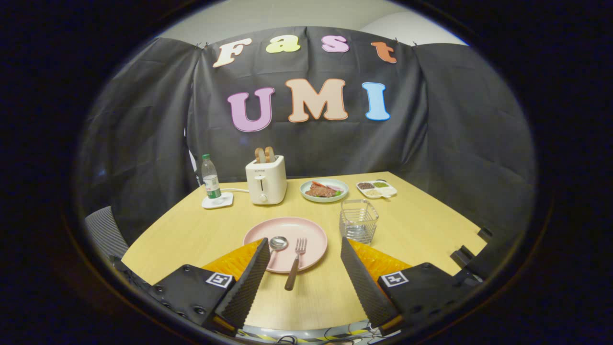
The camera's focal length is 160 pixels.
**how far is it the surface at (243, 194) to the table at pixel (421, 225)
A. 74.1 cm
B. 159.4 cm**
A.

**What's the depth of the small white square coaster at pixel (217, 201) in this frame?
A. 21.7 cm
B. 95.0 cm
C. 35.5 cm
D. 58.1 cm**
D.

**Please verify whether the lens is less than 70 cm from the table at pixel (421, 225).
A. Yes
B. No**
A.

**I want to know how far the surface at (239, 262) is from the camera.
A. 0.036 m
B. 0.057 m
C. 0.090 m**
C.

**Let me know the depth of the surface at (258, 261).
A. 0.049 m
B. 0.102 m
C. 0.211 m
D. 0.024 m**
B.

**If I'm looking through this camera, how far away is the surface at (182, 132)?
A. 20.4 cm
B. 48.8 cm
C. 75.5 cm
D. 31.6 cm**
C.

